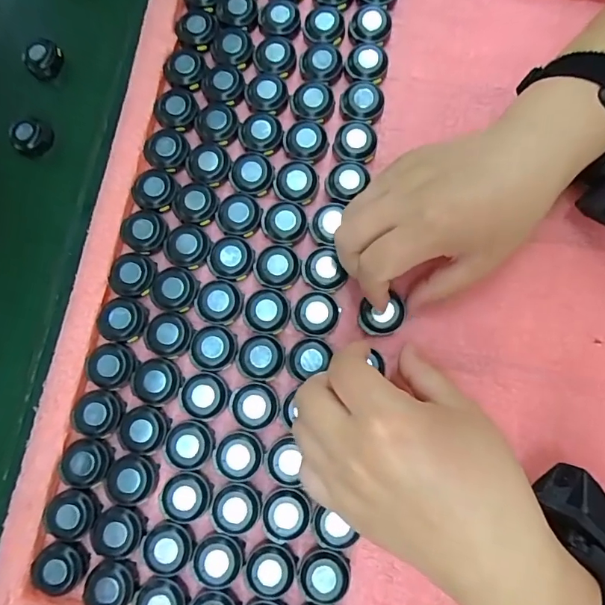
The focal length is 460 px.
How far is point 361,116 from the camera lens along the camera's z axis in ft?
1.044

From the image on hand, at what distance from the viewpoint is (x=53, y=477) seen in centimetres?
28.2

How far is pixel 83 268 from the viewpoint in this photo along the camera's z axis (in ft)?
0.996

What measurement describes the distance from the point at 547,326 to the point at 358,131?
179 millimetres

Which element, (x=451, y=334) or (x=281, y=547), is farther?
(x=451, y=334)

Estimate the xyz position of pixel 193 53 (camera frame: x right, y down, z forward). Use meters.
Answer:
(-0.080, -0.181, 0.334)

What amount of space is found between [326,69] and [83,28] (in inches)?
29.01

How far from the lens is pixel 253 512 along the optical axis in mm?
274

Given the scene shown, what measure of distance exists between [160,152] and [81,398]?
172mm

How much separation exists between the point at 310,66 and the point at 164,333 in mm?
213

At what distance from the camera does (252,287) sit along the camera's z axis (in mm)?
309

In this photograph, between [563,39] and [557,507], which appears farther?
[563,39]

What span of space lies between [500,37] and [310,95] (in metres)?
0.148

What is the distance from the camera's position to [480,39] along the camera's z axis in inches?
13.09

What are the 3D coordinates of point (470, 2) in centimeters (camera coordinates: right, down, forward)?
(12.5, -22.2, 34.0)

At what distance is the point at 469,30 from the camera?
0.336 metres

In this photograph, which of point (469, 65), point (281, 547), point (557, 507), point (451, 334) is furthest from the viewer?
point (469, 65)

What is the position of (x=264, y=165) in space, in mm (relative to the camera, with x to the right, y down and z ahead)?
(-26, -94, 314)

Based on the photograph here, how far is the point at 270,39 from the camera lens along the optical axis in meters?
0.334

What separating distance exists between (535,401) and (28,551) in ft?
1.059

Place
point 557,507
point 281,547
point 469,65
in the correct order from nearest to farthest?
point 557,507 < point 281,547 < point 469,65

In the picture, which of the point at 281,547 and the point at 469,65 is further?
the point at 469,65

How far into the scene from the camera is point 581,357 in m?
0.291
